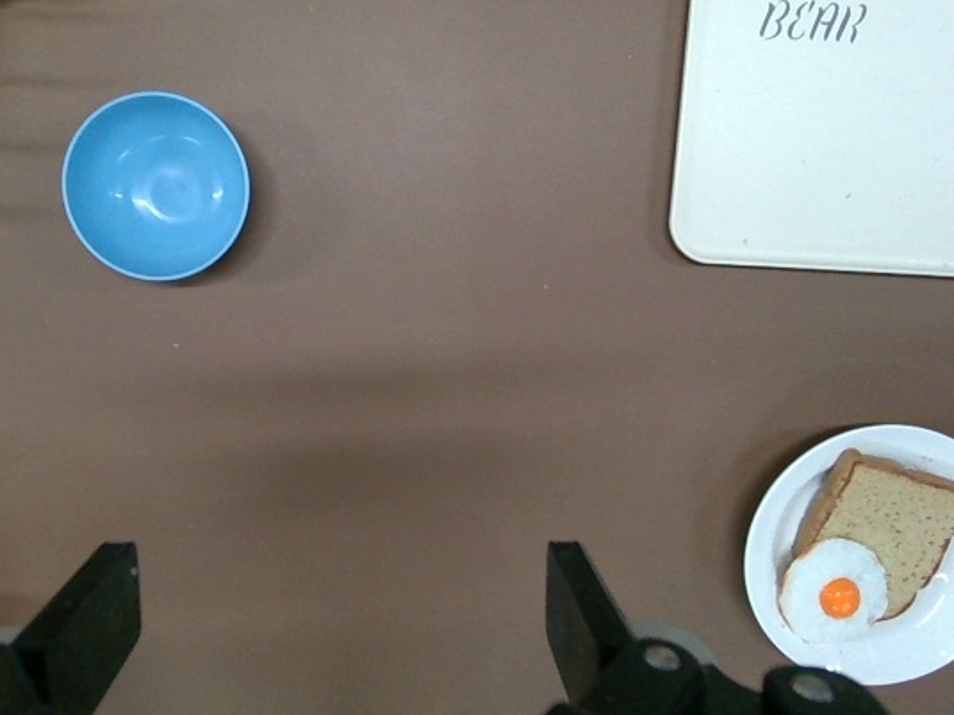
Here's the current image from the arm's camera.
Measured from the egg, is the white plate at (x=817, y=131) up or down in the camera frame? up
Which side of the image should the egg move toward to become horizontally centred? left
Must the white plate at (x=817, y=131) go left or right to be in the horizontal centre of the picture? left
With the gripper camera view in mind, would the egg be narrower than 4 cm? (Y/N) N
